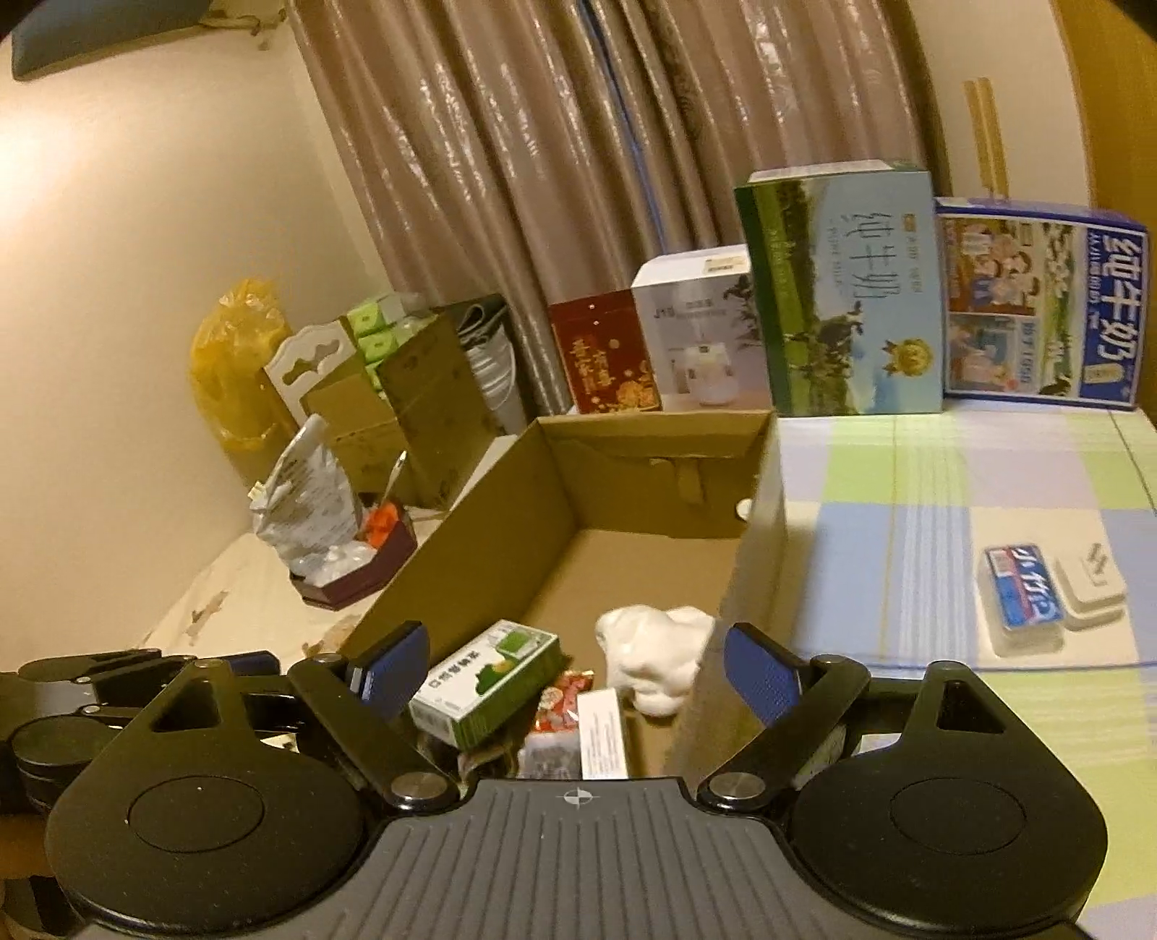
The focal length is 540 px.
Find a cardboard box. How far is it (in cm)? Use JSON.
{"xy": [600, 513], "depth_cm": 51.9}
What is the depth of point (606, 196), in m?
1.37
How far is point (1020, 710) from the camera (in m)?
0.25
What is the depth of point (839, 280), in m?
0.47
